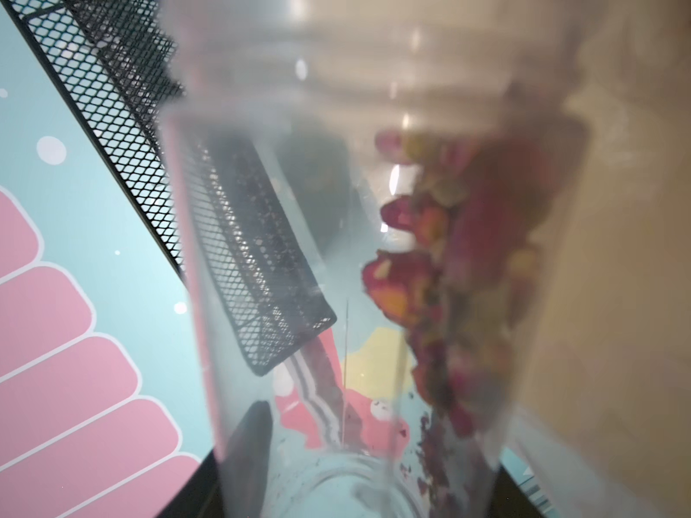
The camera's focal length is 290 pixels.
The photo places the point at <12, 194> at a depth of 35.9 centimetres.
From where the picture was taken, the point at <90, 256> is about 38.4 centimetres away.
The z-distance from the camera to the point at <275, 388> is 13.6 centimetres.
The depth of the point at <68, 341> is 40.2 centimetres.
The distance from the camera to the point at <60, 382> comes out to 41.1 centimetres.
